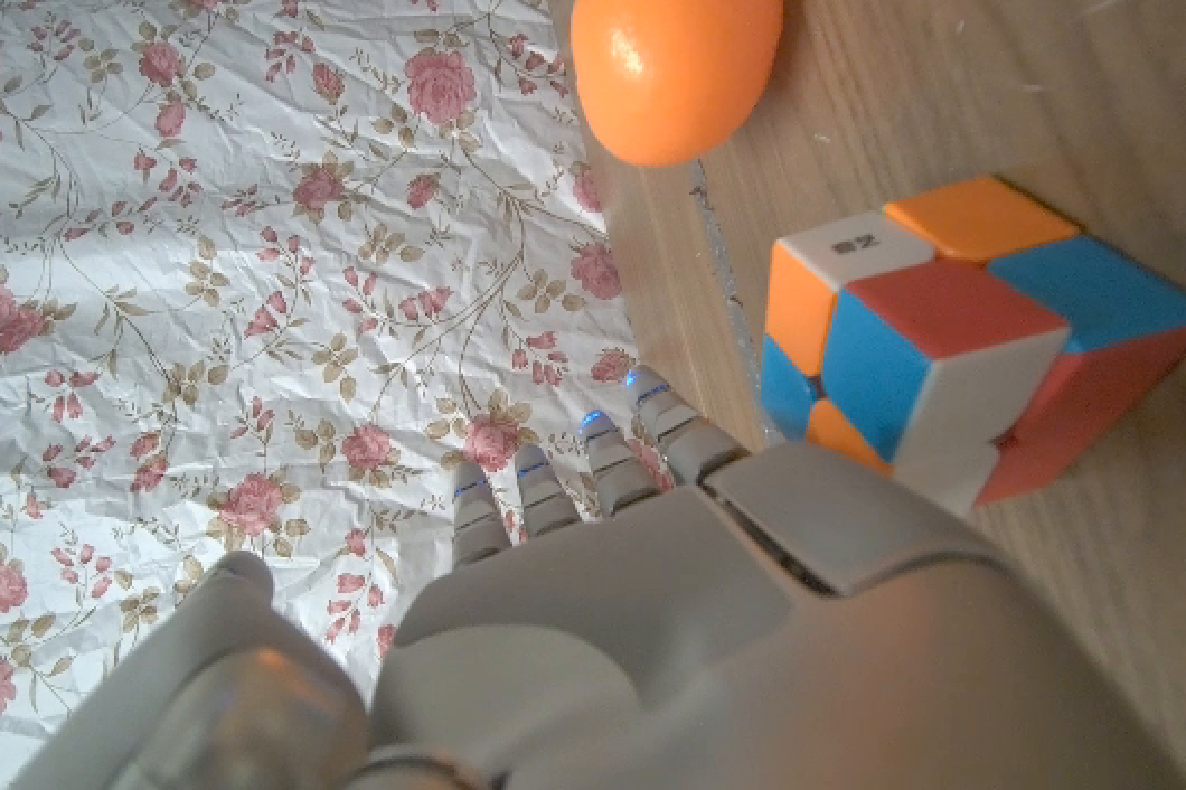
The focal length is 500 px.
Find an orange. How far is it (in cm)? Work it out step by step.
Position in the image: (679, 63)
Endpoints: (576, 76), (770, 76)
Size in the image = 770 − 576 = 194 px
Physical size ≈ 6.7 cm
Depth = focal length × physical size ÷ size in the image = 500 × 6.7 ÷ 194 = 17.3 cm
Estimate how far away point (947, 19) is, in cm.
12.0
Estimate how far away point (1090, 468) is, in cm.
11.2
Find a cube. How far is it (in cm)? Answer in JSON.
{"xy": [970, 330], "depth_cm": 8.8}
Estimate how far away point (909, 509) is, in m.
0.06
